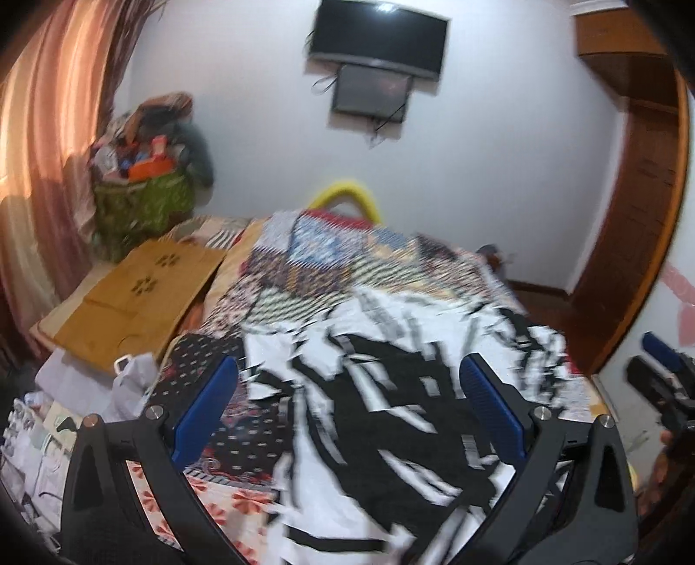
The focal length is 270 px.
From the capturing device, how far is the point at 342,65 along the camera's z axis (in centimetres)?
108.4

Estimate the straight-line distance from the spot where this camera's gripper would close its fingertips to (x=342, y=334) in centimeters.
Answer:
29.4

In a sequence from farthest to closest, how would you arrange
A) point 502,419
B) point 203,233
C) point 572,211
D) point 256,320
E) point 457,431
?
1. point 572,211
2. point 203,233
3. point 256,320
4. point 457,431
5. point 502,419

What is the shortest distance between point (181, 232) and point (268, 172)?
0.764 meters

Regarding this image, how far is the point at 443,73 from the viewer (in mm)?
1139

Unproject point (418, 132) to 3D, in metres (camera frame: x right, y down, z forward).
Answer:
(0.408, -0.866, 1.352)

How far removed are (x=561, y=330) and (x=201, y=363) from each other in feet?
7.253

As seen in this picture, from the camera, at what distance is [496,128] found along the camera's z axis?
1.297 meters

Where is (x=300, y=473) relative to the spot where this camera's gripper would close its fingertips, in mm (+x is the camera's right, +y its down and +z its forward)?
(-47, 155, 79)

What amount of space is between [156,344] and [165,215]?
43.76 inches

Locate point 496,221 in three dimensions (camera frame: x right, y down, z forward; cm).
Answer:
(104.0, -42.2, 163.9)

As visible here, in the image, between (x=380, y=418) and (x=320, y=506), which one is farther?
(x=380, y=418)

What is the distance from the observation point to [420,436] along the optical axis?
24.7 centimetres

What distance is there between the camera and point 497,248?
1.751 meters

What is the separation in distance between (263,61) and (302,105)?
40.0cm

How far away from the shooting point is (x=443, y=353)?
39.7cm

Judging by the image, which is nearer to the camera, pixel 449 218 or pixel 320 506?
pixel 320 506

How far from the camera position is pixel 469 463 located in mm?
209

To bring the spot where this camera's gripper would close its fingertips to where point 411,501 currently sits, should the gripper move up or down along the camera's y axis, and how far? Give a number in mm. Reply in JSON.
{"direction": "down", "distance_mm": 166}

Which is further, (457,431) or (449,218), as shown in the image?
(449,218)

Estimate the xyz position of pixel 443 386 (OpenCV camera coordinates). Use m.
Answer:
(0.133, 0.147, 0.338)

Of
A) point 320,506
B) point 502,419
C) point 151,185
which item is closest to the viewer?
point 502,419

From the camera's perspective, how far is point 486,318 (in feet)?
1.589

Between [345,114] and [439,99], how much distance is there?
1.852 feet

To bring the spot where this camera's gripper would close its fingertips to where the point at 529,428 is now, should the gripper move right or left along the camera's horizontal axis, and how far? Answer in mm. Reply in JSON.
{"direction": "right", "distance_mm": 56}

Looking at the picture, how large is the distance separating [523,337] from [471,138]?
1407 millimetres

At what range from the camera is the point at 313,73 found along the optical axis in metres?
1.162
